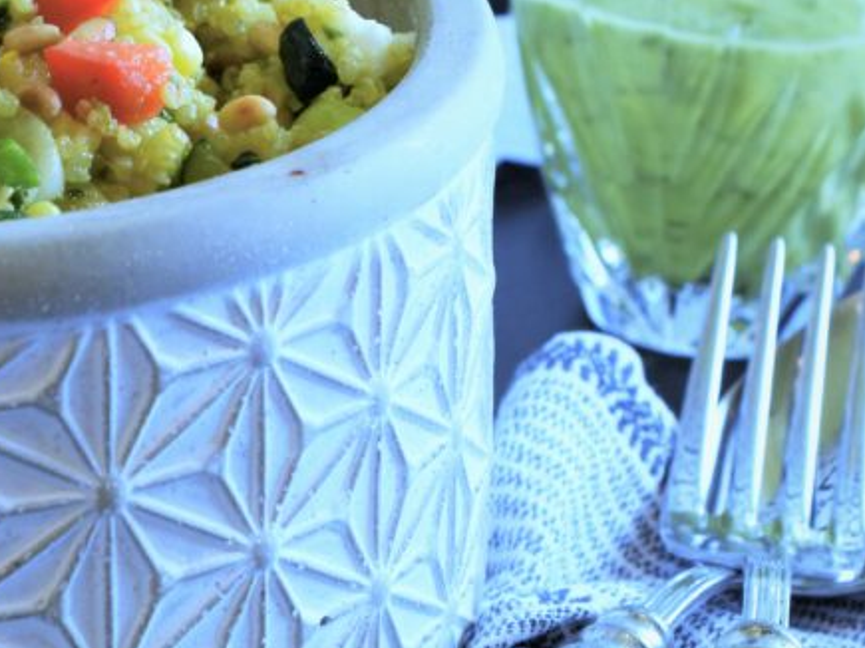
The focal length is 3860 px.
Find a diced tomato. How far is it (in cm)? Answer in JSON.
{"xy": [110, 76], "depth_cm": 53.5}
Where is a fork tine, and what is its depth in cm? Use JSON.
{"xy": [860, 428], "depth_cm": 64.0}
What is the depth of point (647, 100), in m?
0.716
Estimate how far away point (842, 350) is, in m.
0.674
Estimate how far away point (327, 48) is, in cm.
56.0
